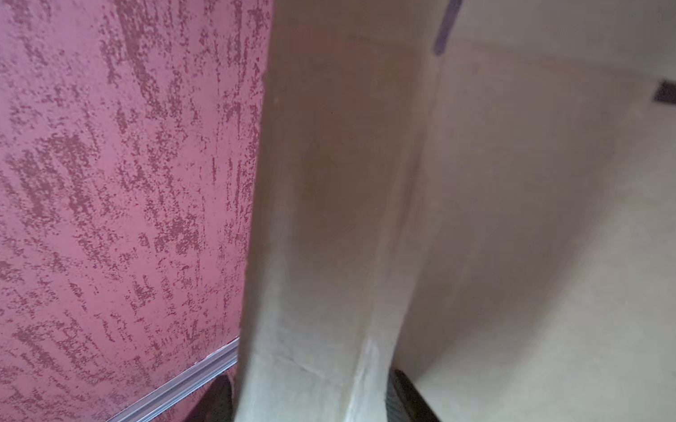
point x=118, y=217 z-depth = 27 centimeters.
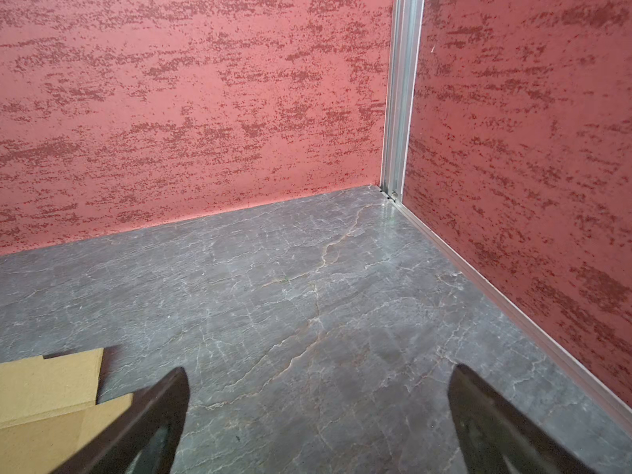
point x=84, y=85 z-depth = 34 centimeters.
